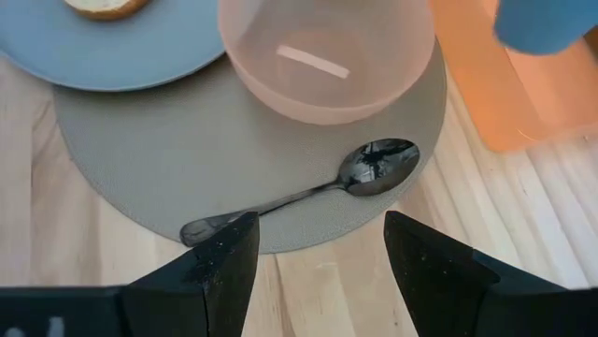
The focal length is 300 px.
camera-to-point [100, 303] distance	3.4 centimetres
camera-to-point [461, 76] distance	30.5 centimetres
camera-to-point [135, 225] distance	24.8 centimetres
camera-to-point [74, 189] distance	25.2 centimetres
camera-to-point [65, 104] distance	27.2 centimetres
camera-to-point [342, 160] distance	27.9 centimetres
